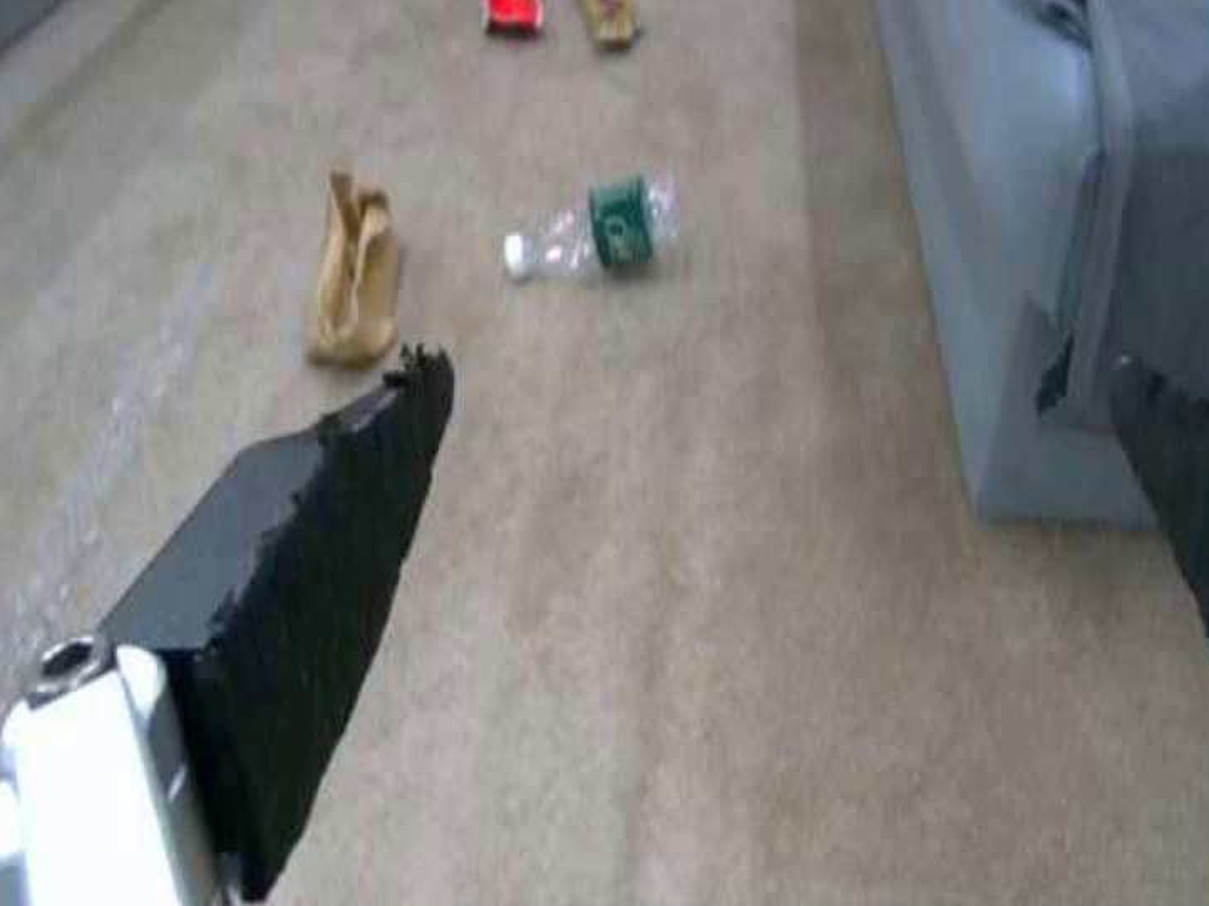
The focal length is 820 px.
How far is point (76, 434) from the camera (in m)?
0.704
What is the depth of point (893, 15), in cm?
98.3
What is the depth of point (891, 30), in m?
0.992
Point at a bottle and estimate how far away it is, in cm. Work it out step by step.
Location: (622, 226)
Opposite edges: (504, 259), (675, 210)
Apparent size = √((675 - 504)² + (259 - 210)²) = 178 px
Actual size ≈ 17.3 cm
Distance = focal length · actual size / apparent size = 820 · 17.3 / 178 = 79.7 cm
